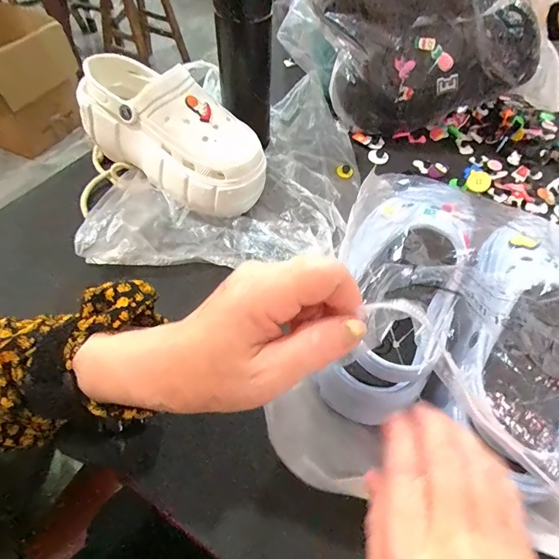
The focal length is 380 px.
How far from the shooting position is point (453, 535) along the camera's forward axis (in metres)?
0.165

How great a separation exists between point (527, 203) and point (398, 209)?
25.7cm

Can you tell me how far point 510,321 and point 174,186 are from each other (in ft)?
1.199

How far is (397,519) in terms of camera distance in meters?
0.178

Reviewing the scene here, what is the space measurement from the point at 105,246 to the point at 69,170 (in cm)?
17.5

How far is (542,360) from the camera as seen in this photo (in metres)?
0.257

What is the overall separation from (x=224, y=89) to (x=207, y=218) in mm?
177

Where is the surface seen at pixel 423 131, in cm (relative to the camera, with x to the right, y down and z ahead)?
(22.0, -22.4, 57.9)

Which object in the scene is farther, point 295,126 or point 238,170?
point 295,126

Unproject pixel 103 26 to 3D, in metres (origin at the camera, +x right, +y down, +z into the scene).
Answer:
(-0.876, -1.264, 1.965)

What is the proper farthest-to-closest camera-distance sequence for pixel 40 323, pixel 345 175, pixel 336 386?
pixel 345 175
pixel 336 386
pixel 40 323

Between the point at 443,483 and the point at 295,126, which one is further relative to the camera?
the point at 295,126

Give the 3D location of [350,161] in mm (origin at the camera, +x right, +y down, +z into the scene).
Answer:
(100, -166, 537)

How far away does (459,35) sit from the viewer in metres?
0.473

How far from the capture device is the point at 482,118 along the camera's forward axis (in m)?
0.593

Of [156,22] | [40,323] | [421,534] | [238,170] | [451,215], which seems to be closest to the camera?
[421,534]

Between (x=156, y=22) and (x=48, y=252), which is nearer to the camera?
(x=48, y=252)

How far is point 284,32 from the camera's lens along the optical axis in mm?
528

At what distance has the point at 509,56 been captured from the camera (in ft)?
1.600

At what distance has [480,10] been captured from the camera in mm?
463

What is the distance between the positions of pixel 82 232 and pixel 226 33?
0.881 feet

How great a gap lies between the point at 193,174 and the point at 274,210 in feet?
0.335

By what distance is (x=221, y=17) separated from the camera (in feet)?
1.371
